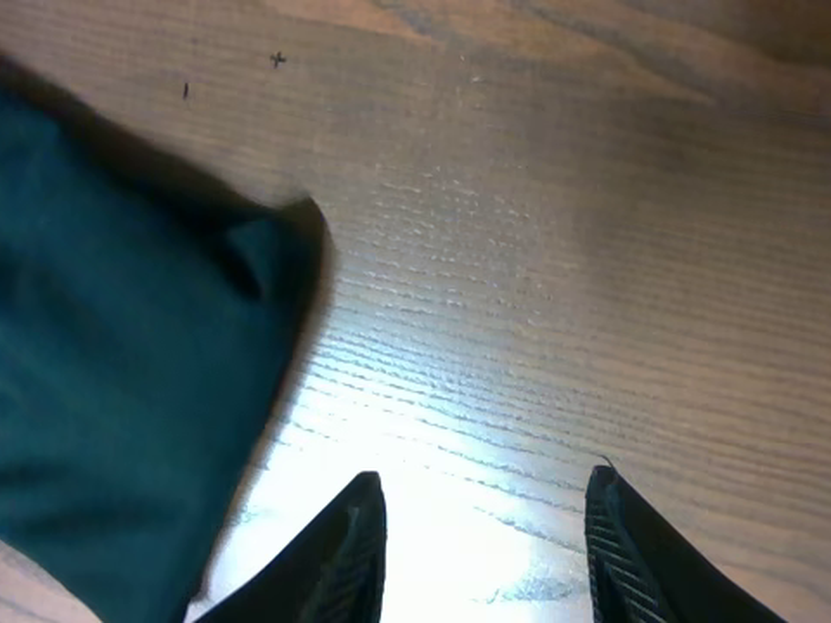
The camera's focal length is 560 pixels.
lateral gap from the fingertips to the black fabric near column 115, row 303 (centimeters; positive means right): -13.8
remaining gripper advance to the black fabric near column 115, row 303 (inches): 4.7
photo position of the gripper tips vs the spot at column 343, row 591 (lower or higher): higher
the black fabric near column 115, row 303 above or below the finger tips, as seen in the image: above
